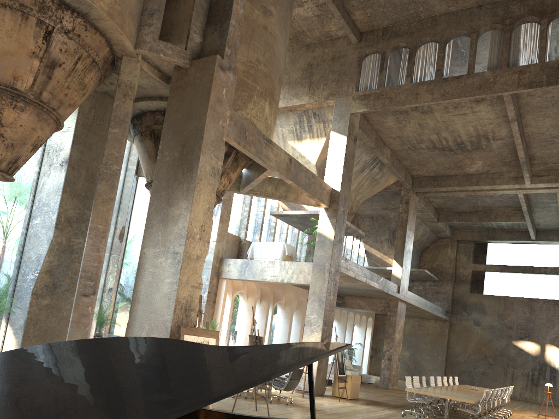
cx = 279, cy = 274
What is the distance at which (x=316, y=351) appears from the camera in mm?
1846

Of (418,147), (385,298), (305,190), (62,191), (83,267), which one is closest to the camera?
(83,267)

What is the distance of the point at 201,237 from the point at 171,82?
318 centimetres

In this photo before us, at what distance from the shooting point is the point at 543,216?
24.2 meters

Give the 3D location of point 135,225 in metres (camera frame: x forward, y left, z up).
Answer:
(55.30, 16.64, 5.68)

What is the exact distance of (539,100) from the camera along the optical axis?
13.9 metres

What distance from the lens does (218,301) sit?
17099 millimetres

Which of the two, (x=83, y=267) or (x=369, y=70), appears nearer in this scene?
(x=83, y=267)

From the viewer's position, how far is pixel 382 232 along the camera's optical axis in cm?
2703

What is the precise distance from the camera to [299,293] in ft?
71.0

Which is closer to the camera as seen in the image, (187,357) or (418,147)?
(187,357)

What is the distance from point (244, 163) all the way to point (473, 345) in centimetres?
2055

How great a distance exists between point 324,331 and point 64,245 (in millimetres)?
7605

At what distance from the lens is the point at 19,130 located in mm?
8099

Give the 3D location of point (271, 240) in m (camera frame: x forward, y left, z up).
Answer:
(19.93, 0.35, 1.39)

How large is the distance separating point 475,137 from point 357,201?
5450 mm

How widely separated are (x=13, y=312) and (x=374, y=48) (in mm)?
12654

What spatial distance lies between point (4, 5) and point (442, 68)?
11.3 meters

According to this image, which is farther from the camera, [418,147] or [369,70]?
[418,147]

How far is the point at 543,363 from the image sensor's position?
1011 inches

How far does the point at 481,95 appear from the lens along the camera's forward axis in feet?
42.8

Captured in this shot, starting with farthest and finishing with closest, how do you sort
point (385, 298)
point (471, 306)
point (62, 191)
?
point (471, 306) → point (385, 298) → point (62, 191)

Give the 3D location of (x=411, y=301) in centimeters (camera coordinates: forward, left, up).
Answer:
(2173, -600, -125)
